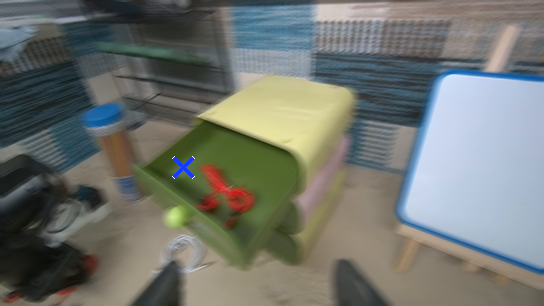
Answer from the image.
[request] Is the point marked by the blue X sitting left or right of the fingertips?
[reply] left
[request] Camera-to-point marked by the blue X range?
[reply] 0.374 metres
